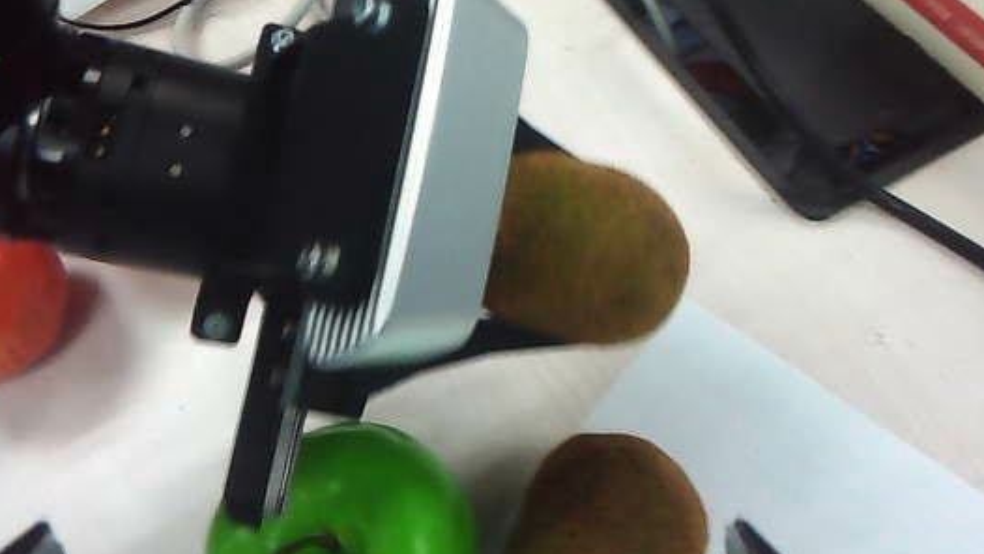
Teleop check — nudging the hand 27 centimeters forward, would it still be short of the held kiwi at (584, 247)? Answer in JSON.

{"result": false}

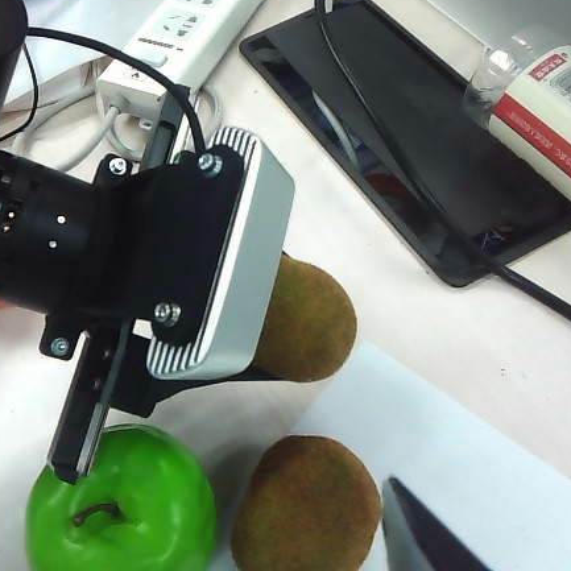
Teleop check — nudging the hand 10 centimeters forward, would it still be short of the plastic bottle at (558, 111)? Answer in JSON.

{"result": true}

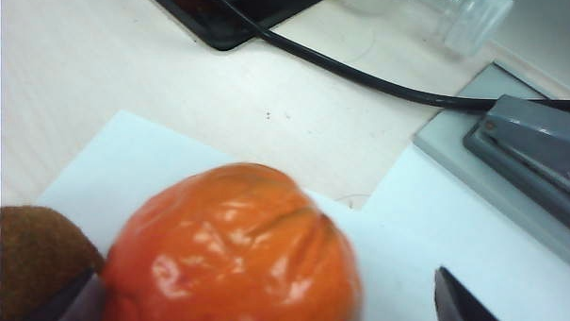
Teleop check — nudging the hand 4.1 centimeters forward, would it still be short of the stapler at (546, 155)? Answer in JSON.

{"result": true}

